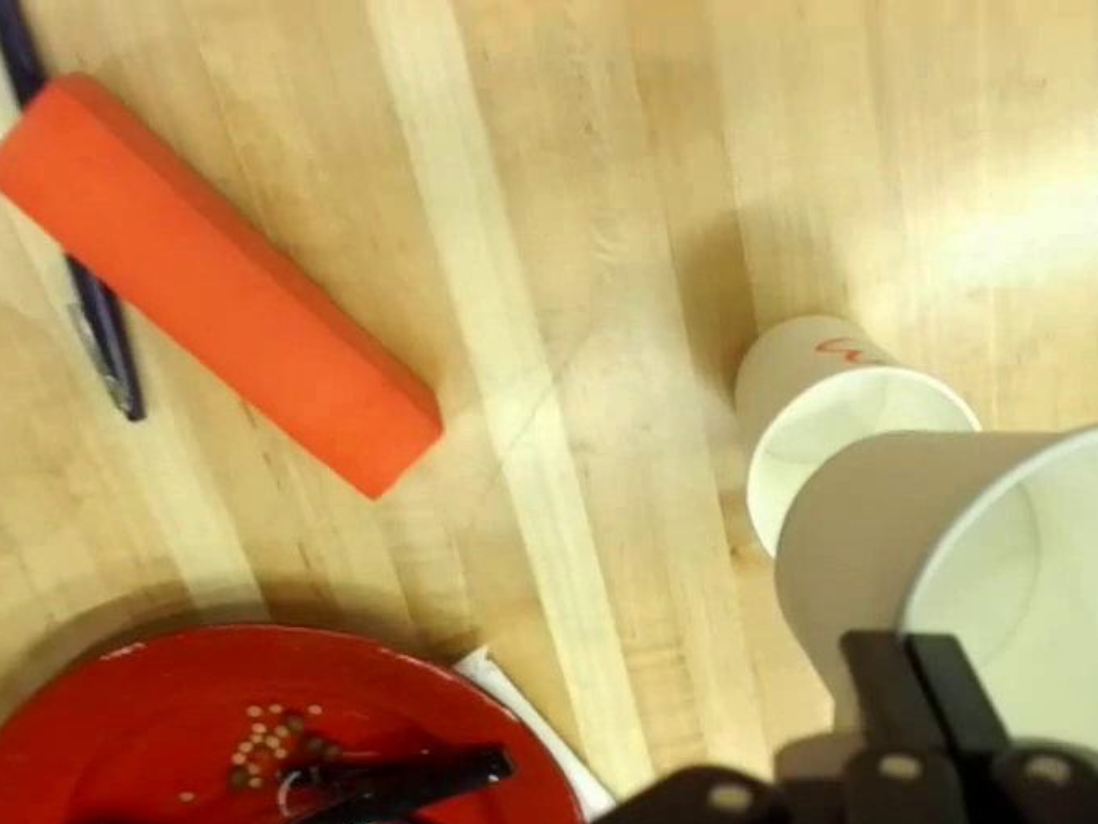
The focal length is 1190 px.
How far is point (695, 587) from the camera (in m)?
0.49
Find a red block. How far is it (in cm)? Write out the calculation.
Location: (213, 286)
Edges: (171, 338), (264, 236)
Size in the image = √((264 - 171)² + (338 - 236)²) = 138 px
True size ≈ 4.3 cm
Distance from the camera = focal length × true size / size in the image = 1190 × 4.3 / 138 = 37.1 cm
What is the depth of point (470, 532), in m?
0.46
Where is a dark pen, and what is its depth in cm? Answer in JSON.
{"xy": [106, 335], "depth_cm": 40.1}
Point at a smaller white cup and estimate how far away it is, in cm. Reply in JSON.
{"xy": [811, 364], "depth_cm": 37.9}
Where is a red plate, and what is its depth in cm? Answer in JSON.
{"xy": [44, 748], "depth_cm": 46.4}
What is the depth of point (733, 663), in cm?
51.1
